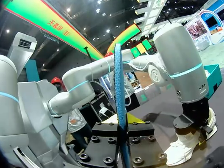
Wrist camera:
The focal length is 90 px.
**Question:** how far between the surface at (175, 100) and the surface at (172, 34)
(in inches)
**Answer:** 27 inches

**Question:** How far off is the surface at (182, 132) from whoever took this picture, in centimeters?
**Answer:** 15 centimeters from the camera.

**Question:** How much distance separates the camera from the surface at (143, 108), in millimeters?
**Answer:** It's about 892 millimeters away.

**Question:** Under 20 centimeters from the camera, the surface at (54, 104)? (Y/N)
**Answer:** N

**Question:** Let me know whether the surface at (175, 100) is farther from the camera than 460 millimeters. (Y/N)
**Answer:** Y

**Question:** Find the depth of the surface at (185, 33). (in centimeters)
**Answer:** 12 centimeters.

